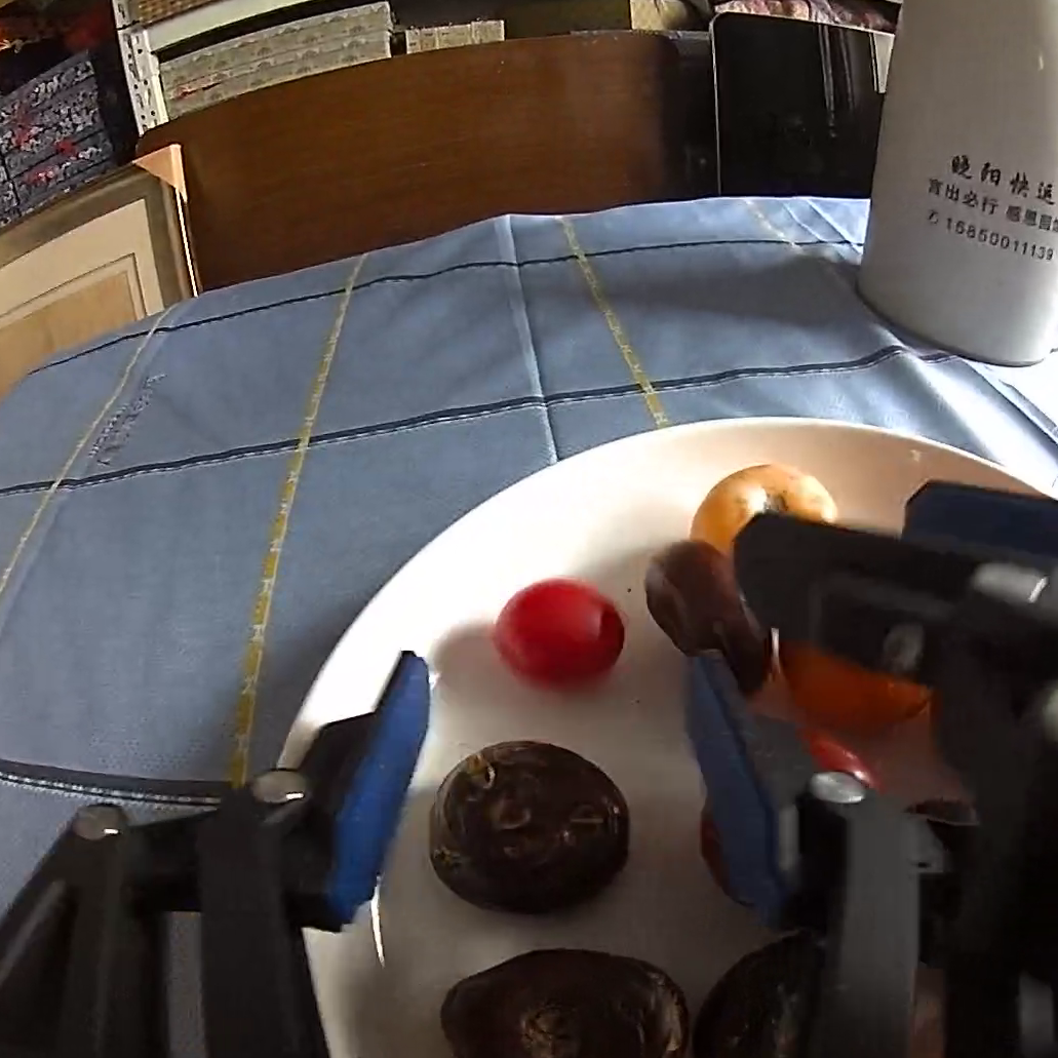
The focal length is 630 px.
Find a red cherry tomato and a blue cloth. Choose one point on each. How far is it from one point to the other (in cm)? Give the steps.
Red cherry tomato: pixel (556, 634), depth ~ 14.9 cm
Blue cloth: pixel (54, 649), depth ~ 18.5 cm
Gap across the image ~ 19.7 cm
Depth gap = 18.5 - 14.9 = 3.6 cm
Total distance = sqrt(gap across the image**2 + depth gap**2) = sqrt(19.7**2 + 3.6**2) = 20.0 cm
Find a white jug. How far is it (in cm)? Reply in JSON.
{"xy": [989, 98], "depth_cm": 20.9}
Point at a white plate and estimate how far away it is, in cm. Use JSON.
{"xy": [596, 514], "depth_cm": 18.5}
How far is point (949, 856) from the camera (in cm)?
6.3
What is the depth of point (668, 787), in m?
0.14
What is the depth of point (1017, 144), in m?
0.21
